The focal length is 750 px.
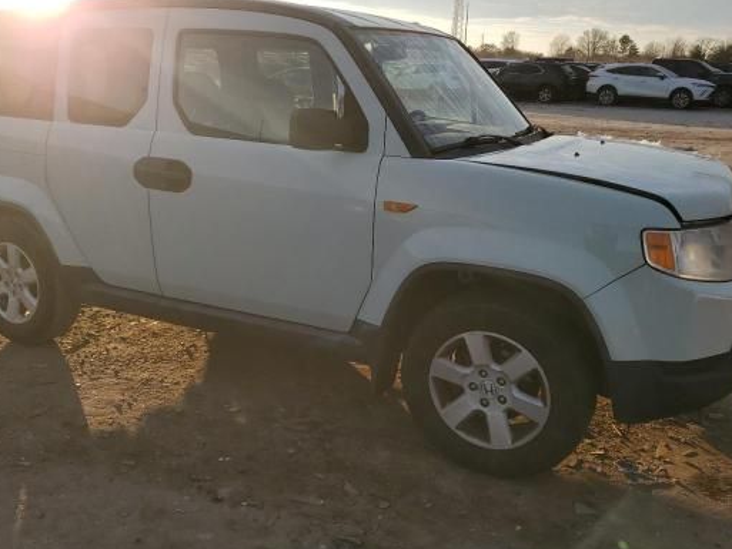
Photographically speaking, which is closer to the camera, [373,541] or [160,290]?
[373,541]

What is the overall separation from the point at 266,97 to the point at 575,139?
67.6 inches

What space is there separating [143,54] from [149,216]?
835 millimetres

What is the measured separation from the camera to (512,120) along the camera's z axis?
4154 mm

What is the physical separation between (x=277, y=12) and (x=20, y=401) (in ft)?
8.00

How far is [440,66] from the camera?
3.99m

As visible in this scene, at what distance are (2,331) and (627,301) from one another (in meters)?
3.71

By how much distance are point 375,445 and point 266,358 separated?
1.21 metres

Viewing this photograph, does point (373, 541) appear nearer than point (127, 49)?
Yes

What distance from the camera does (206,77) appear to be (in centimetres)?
374

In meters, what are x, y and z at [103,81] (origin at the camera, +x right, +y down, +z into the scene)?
(-1.41, -1.03, 3.96)

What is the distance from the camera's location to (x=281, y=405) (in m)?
4.03

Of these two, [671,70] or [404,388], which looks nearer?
[404,388]

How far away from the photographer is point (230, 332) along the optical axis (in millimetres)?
3773

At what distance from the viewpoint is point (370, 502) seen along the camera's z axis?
3.18 metres

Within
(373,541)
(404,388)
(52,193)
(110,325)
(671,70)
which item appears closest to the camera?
(373,541)

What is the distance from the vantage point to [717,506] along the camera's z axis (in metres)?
3.28

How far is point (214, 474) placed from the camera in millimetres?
3346

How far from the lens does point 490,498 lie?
325cm

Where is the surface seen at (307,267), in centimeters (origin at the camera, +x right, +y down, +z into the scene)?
(-27, -3, 347)

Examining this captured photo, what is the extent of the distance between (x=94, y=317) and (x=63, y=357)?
0.70m

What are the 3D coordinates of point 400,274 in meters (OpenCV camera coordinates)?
(0.15, 0.00, 3.25)

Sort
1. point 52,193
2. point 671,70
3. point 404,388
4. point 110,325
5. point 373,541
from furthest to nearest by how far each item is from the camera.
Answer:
1. point 671,70
2. point 110,325
3. point 52,193
4. point 404,388
5. point 373,541
